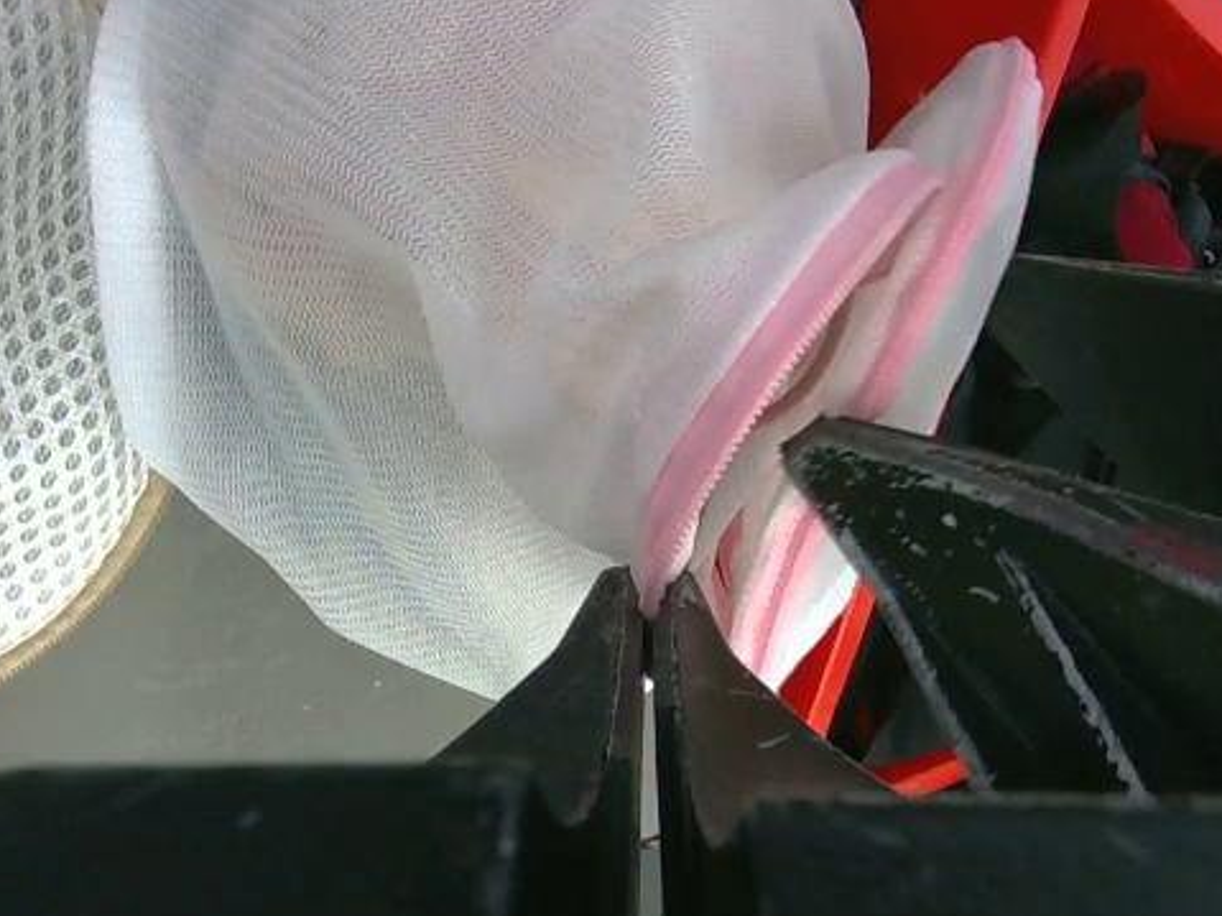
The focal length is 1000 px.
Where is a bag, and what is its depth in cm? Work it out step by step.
Position in the image: (503, 223)
Edges: (104, 36), (861, 415)
Apparent span = √((861 − 104)² + (415 − 36)²) = 847 px
Physical span ≈ 13.4 cm
Distance from the camera = focal length × physical span ÷ apparent span = 1000 × 13.4 ÷ 847 = 15.8 cm
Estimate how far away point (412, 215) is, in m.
0.145
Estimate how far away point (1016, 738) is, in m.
0.146
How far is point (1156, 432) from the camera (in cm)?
19.9
